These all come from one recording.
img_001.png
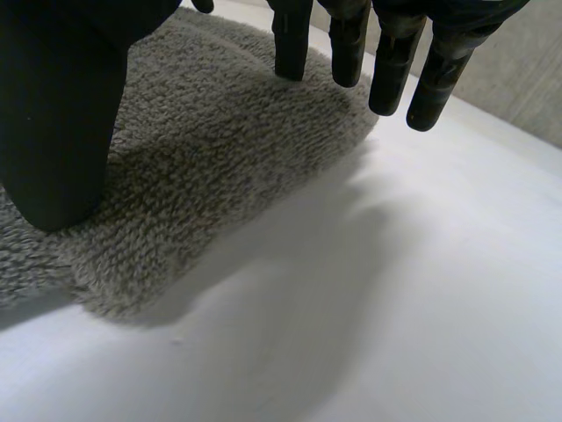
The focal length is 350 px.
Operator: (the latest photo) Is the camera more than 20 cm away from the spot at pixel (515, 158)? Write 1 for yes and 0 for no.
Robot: 1
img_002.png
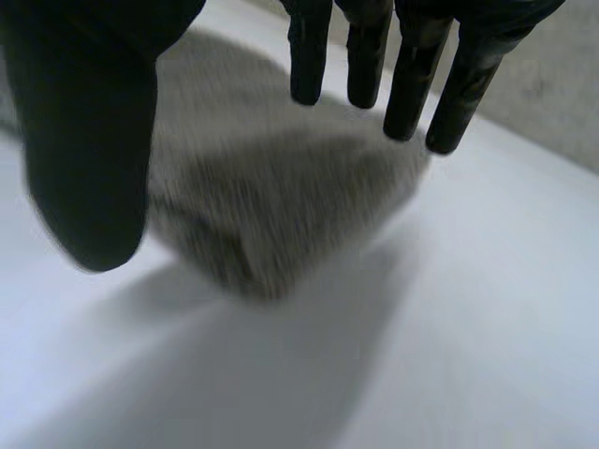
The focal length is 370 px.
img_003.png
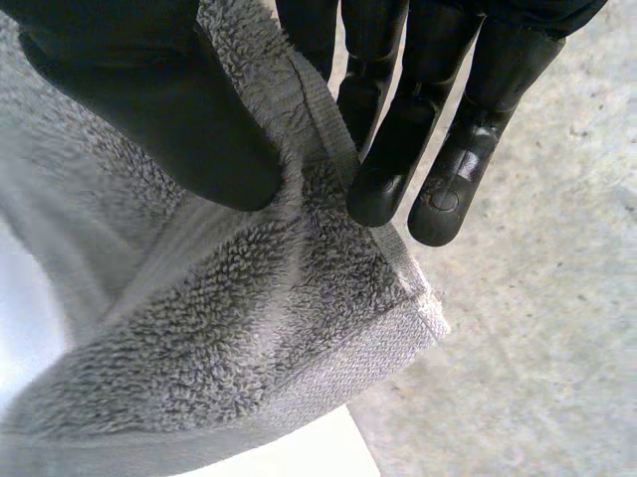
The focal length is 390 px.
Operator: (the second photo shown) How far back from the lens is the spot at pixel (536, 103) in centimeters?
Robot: 55.5
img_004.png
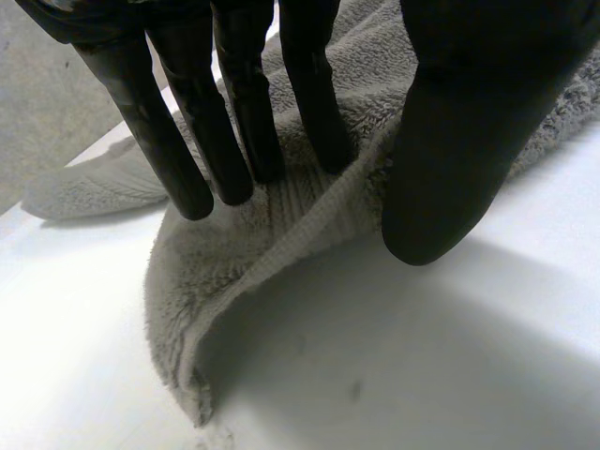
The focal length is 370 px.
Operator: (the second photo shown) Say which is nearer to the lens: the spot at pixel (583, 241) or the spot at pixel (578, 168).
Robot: spot at pixel (583, 241)
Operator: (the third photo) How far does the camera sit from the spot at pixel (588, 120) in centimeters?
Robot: 58.0
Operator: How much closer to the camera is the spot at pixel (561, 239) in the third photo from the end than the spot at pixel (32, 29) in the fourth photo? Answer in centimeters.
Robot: 7.7
